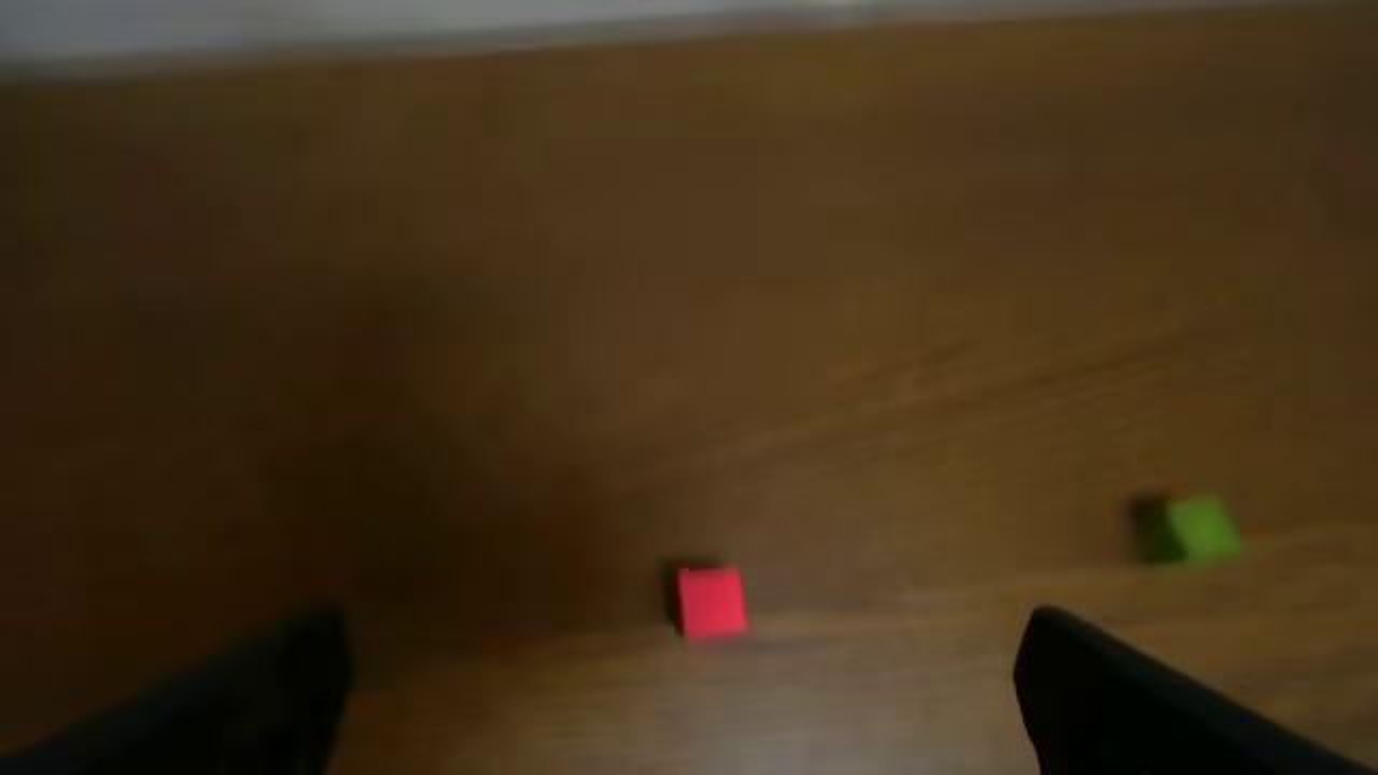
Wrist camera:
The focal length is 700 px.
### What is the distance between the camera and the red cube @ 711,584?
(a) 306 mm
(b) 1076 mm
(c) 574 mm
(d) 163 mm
a

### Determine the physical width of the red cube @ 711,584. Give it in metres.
0.027 m.

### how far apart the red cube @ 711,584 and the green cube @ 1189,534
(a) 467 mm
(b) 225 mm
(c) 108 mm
b

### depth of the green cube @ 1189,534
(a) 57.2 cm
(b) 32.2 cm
b

